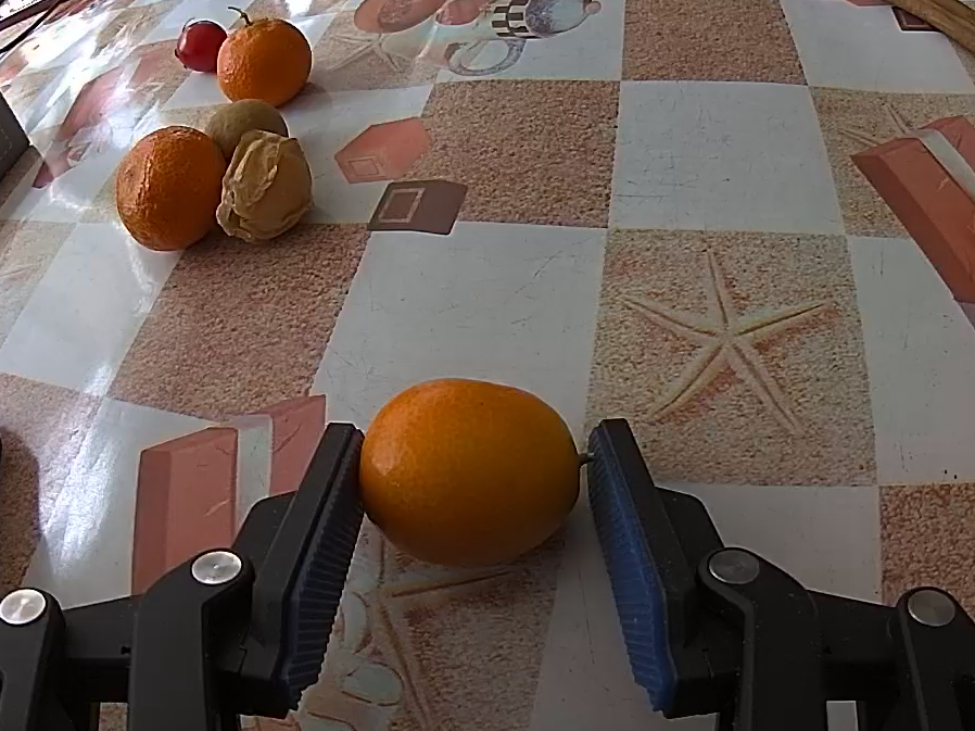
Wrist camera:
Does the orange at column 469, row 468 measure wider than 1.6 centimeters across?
Yes.
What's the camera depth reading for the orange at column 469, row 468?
10.0 centimeters.
